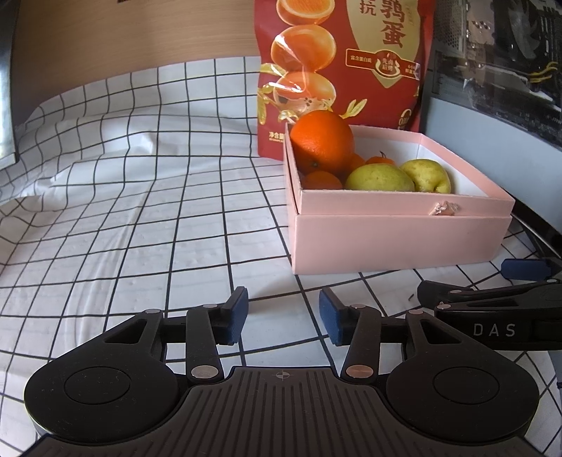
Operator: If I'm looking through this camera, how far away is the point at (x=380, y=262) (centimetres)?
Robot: Estimated at 18.9 cm.
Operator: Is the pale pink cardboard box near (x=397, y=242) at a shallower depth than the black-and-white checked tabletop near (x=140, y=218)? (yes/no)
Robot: yes
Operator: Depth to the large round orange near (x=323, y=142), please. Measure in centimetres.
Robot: Somewhere near 23.5 cm.
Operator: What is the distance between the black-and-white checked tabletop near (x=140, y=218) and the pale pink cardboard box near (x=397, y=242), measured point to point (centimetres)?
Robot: About 25.0 cm apart.
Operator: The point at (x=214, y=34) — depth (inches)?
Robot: The depth is 12.7 in.
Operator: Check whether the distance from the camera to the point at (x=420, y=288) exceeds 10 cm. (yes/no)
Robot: yes
